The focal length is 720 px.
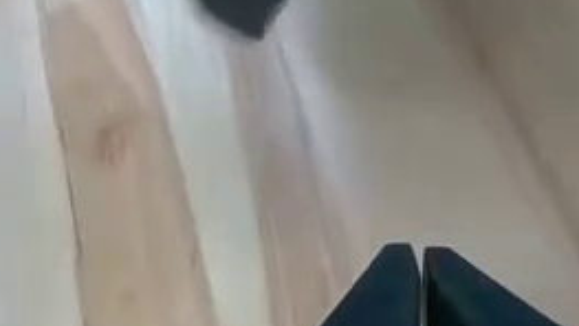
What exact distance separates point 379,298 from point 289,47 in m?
0.16

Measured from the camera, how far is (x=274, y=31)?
0.24 m

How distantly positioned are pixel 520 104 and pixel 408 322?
5.13 inches

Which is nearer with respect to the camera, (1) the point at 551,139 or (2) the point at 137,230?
(1) the point at 551,139

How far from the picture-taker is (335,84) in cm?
22.2

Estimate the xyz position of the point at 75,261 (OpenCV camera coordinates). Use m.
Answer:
(-0.067, 0.031, 0.238)

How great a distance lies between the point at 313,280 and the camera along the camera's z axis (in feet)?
0.66

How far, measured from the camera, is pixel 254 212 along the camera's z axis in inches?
8.53

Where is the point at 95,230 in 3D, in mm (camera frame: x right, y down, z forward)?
(-61, 21, 239)

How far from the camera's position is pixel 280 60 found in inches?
9.24

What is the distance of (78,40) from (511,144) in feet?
0.56

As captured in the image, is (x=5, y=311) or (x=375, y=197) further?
(x=5, y=311)

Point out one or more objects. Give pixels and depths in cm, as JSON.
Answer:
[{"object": "bare table", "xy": [421, 179], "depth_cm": 19.8}]

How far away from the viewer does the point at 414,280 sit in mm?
90

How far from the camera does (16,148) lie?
0.884 feet

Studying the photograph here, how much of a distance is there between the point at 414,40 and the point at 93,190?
0.12 meters

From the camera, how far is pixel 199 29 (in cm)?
25.5
